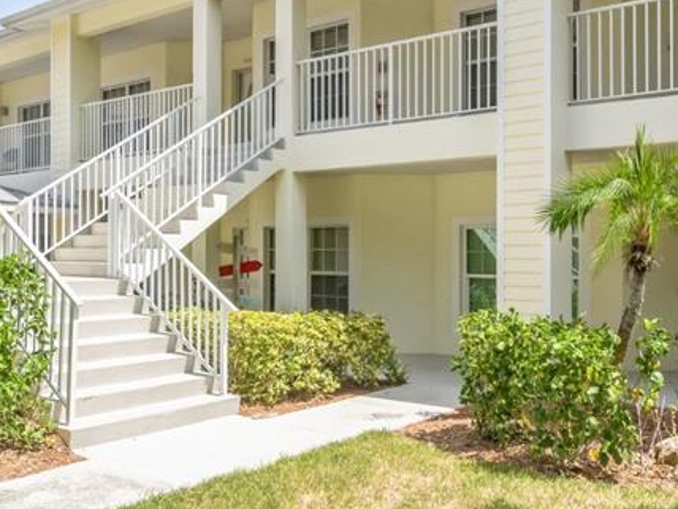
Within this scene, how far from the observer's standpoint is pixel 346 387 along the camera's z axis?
10.2m

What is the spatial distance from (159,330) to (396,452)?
364 cm

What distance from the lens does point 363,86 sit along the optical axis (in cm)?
1188

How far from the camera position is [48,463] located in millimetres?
6634

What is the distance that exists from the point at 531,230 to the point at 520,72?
78.1 inches

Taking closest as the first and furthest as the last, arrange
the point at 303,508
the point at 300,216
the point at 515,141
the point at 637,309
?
1. the point at 303,508
2. the point at 637,309
3. the point at 515,141
4. the point at 300,216

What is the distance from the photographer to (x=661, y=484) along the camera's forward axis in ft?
19.5

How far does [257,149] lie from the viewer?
11869 mm

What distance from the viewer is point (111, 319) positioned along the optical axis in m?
8.78

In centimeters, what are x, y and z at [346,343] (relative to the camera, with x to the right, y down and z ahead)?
(9, 117, 1007)

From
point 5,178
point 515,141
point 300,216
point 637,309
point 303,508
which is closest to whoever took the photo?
point 303,508

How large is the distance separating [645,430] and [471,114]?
4702mm

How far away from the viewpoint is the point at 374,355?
34.1 feet

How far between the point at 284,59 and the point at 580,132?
4.84 metres

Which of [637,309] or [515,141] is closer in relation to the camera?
[637,309]

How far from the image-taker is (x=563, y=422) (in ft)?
20.5

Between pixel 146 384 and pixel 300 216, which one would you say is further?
pixel 300 216

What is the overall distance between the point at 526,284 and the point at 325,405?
2906mm

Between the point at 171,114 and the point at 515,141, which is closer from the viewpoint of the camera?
the point at 515,141

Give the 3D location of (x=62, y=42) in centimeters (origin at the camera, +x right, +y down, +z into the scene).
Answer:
(-549, -421, 1527)

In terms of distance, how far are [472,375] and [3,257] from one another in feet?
15.9

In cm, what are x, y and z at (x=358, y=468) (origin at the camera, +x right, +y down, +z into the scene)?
(17, 178, 634)

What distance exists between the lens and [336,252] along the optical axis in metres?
13.8
